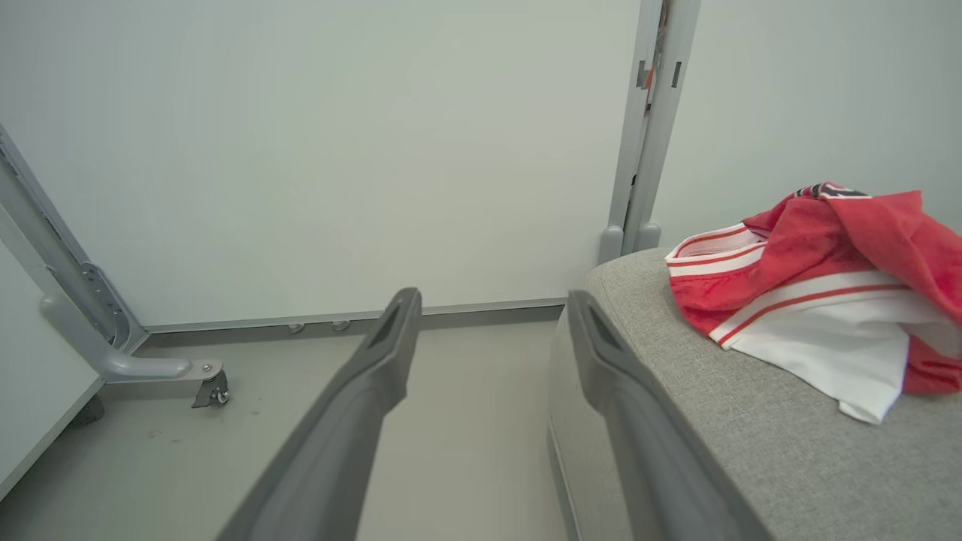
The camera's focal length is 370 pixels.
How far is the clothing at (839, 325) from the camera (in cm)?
22.5
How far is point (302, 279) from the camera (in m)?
0.693
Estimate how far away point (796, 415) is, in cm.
21.7
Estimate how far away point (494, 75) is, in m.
0.524
